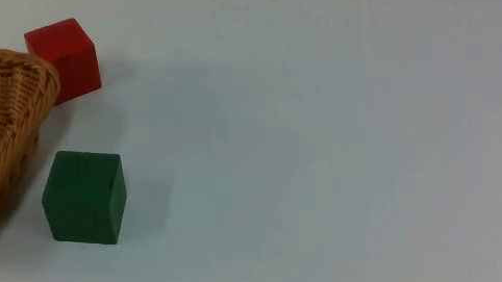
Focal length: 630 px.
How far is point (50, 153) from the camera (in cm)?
54.0
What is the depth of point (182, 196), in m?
0.503
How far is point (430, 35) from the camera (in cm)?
62.0
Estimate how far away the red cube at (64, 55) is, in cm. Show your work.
Actual size ≈ 6.7 cm
Endpoints: (52, 24), (79, 95)
Size in pixels = √((79 - 52)² + (95 - 24)²) = 76 px
Distance from the camera = focal length · actual size / size in pixels = 630 · 6.7 / 76 = 55.5 cm
